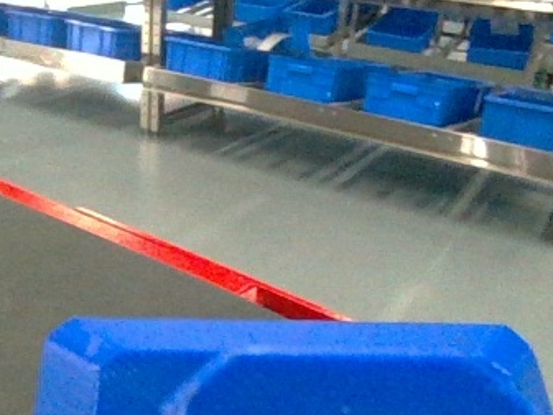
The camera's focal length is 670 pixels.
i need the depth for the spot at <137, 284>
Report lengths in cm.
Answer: Estimated at 54.7 cm.
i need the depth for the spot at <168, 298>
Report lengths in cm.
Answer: Estimated at 52.9 cm.
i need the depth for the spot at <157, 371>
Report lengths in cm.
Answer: Estimated at 6.4 cm.
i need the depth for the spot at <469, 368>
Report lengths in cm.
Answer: Estimated at 6.6 cm.
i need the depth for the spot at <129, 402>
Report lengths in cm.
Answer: Estimated at 6.3 cm.
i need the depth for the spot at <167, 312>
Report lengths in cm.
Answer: Estimated at 50.9 cm.
